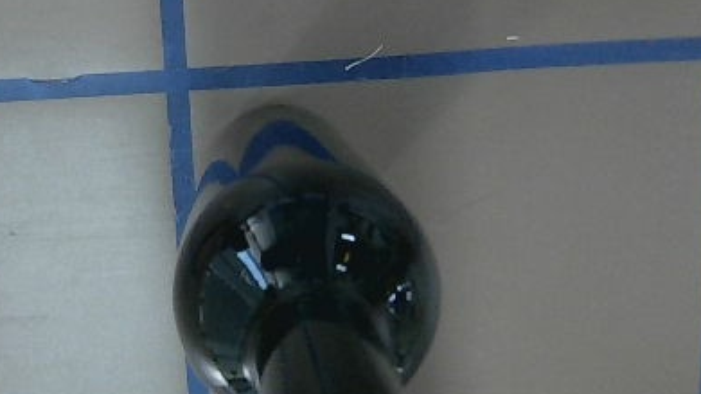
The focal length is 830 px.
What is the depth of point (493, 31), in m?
0.356
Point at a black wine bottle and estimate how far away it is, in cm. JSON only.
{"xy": [308, 274], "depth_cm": 20.1}
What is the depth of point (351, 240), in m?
0.209
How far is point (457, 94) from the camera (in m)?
0.361
